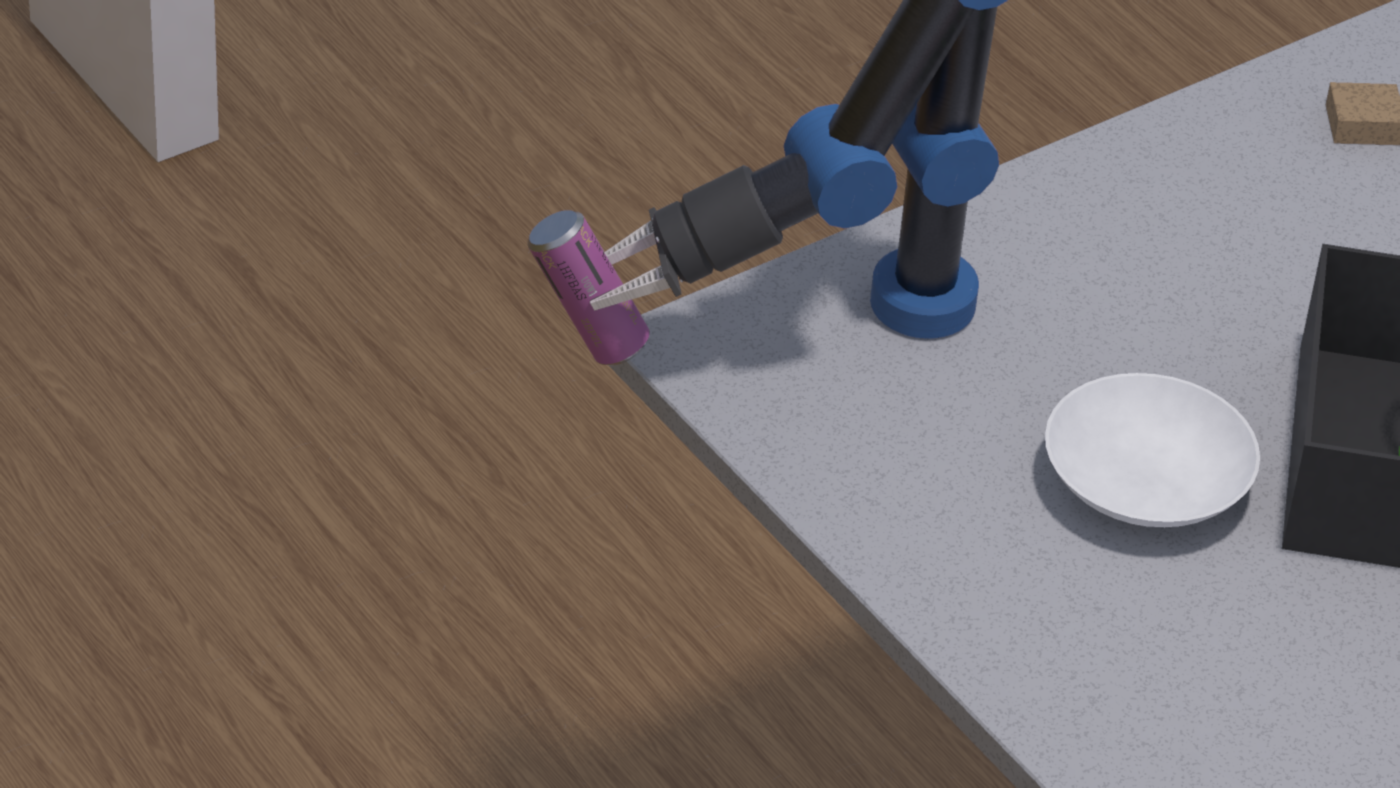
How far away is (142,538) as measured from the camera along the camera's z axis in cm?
460.8

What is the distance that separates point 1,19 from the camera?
5.302 metres

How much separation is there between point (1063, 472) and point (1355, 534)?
248 millimetres

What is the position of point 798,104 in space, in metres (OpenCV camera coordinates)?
(0.129, -0.381, 5.264)

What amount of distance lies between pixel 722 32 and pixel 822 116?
2.037m

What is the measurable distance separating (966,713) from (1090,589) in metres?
0.177

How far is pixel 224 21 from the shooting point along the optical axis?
17.473 ft

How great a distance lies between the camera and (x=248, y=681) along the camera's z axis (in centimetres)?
445.3

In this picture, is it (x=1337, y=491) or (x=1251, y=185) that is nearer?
(x=1337, y=491)

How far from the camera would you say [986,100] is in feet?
17.365

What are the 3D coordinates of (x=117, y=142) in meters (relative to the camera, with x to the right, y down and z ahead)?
(-0.746, -0.322, 5.129)

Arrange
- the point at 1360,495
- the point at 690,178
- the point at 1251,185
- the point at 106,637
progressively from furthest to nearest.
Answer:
the point at 690,178 → the point at 106,637 → the point at 1251,185 → the point at 1360,495

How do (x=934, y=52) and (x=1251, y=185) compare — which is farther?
(x=1251, y=185)

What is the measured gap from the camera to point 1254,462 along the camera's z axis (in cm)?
336.9

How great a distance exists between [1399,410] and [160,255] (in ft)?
6.470

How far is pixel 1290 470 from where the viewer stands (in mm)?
3400

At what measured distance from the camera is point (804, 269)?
3580 mm
